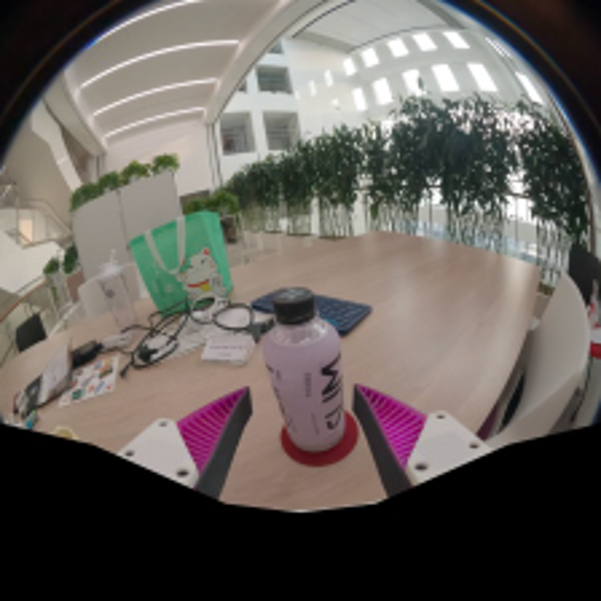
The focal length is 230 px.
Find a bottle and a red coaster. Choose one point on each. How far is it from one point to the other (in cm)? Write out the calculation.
Bottle: at (304, 376), depth ≈ 16.6 cm
Red coaster: at (323, 457), depth ≈ 20.4 cm
Offset in the image plane ≈ 11.0 cm
Depth offset = 20.4 - 16.6 = 3.8 cm
Total distance = √(offset in the image plane² + depth offset²) = √(11.0² + 3.8²) = 11.6 cm
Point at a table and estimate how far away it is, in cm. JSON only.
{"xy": [430, 296], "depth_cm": 50.7}
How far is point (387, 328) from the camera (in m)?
0.415
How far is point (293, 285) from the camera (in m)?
0.696
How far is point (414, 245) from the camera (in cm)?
99.7
